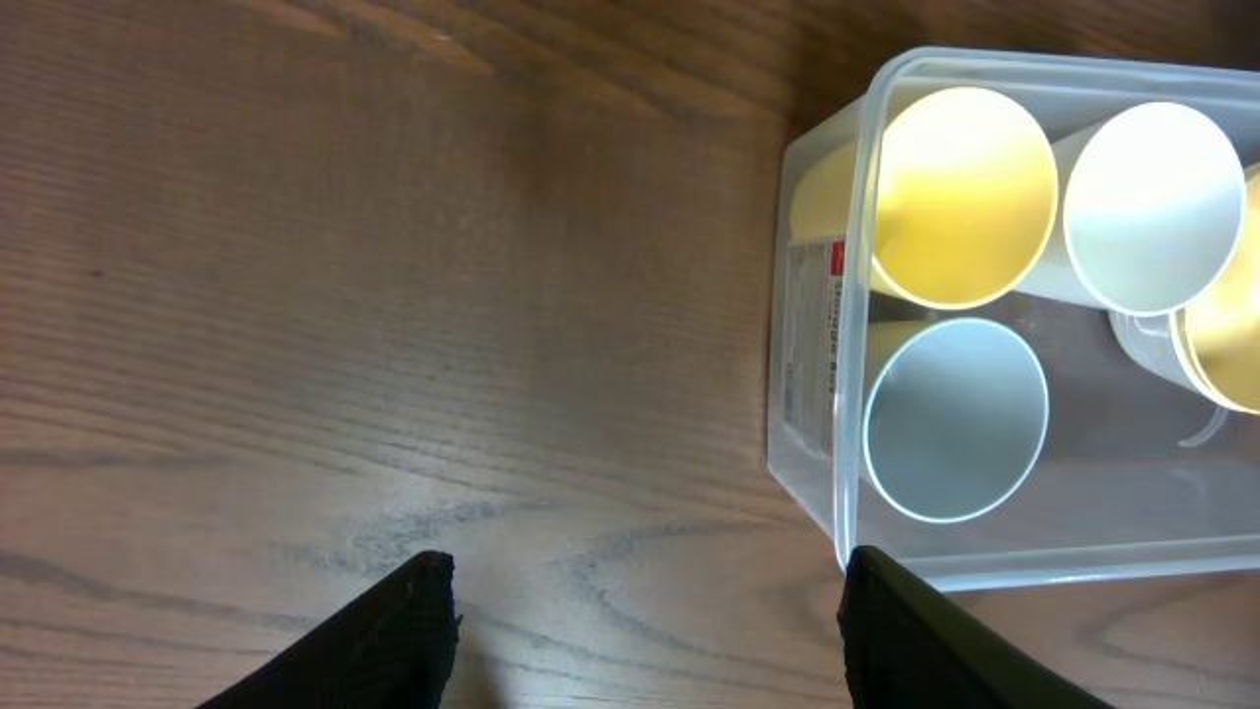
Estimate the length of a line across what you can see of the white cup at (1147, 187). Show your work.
True size ≈ 7.7 cm
Edge pixels: (1117, 311), (1169, 102)
Apparent size = √((1169 - 1117)² + (311 - 102)²) = 215 px
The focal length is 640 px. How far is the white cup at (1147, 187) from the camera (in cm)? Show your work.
Depth = focal length × true size / apparent size = 640 × 7.7 / 215 = 22.9 cm
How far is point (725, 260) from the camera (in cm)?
30.0
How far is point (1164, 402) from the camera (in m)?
0.36
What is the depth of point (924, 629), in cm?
7.0
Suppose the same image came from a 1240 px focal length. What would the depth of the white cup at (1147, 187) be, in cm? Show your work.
Depth = focal length × true size / apparent size = 1240 × 7.7 / 215 = 44.4 cm
